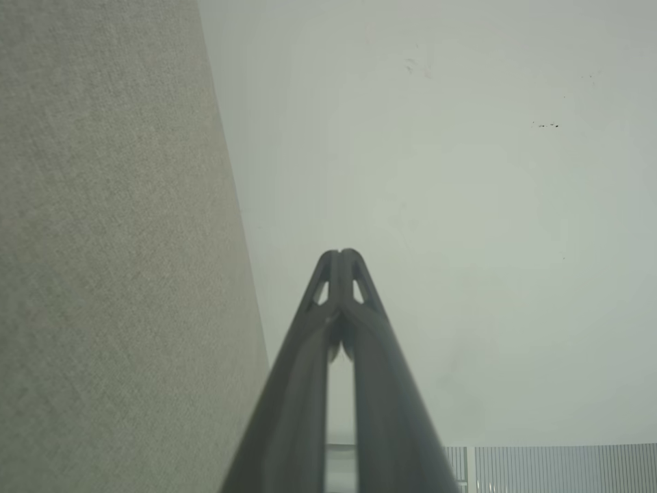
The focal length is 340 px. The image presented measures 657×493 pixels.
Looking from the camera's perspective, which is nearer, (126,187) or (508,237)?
(126,187)

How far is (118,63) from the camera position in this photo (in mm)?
184

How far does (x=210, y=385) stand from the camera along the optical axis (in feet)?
1.014

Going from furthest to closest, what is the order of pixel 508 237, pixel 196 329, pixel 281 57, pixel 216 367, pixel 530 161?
pixel 508 237, pixel 530 161, pixel 281 57, pixel 216 367, pixel 196 329

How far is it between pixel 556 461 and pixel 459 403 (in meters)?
0.366

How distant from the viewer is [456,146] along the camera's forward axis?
1.920 feet

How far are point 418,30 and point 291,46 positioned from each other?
0.197 m

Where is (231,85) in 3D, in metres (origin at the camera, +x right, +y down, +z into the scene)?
(-0.162, -0.269, 0.560)

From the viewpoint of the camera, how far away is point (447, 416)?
1.032 metres

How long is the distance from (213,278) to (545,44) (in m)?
0.584

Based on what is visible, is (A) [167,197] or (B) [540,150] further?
(B) [540,150]

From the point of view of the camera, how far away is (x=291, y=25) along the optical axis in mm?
499

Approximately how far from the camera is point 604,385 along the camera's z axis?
35.47 inches

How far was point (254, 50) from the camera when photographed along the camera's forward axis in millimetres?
524

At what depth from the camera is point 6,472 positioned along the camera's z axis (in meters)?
0.139

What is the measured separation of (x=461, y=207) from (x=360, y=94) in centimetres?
29.9

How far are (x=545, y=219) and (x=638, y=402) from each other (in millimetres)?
710

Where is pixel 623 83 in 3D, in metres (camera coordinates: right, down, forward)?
(0.489, -0.271, 0.498)

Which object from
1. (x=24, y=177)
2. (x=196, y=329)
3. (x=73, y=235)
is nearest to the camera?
(x=24, y=177)

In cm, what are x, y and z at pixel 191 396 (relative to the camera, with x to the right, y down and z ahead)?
(-10.9, 11.9, 27.5)

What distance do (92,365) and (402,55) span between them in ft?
1.787

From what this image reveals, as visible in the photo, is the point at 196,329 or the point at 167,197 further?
the point at 196,329

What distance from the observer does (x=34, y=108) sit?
14.0 centimetres
